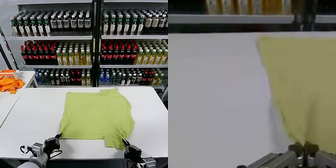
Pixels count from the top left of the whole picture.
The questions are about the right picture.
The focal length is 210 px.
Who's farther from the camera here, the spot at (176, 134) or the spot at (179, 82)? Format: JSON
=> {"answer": "spot at (179, 82)"}
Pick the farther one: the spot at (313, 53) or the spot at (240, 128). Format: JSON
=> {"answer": "spot at (313, 53)"}
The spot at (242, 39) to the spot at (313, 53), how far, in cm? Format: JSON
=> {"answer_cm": 19.1}
